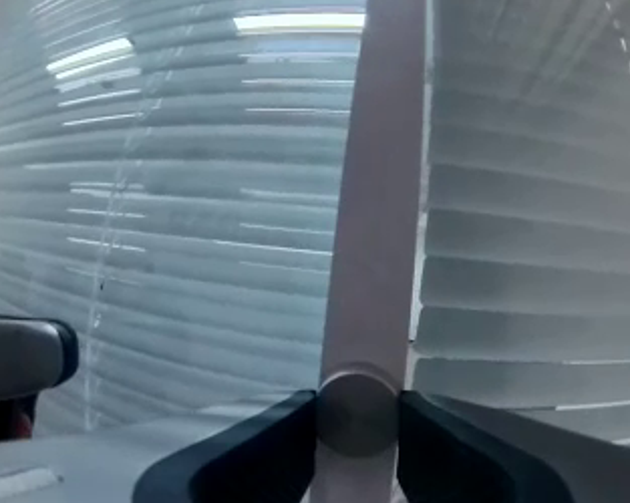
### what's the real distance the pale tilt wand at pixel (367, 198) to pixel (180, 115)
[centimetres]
about 15.5 centimetres

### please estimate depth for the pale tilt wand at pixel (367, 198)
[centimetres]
about 10.8 centimetres

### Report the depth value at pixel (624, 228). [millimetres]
about 120 millimetres

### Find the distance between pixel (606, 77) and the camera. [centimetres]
about 13.2 centimetres

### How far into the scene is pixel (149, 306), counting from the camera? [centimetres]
about 17.3 centimetres

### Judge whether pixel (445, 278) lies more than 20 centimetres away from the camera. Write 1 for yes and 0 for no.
0

